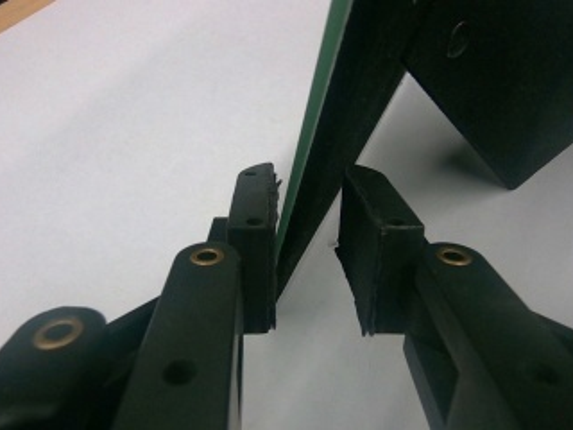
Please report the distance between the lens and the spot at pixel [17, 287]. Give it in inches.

6.5 inches.

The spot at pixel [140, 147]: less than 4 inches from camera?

No.

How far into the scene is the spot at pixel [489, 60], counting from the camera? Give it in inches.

4.9 inches.

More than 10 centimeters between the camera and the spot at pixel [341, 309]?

Yes.

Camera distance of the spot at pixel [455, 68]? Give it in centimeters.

12.2 centimeters.

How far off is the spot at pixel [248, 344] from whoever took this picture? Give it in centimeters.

14.4 centimeters.

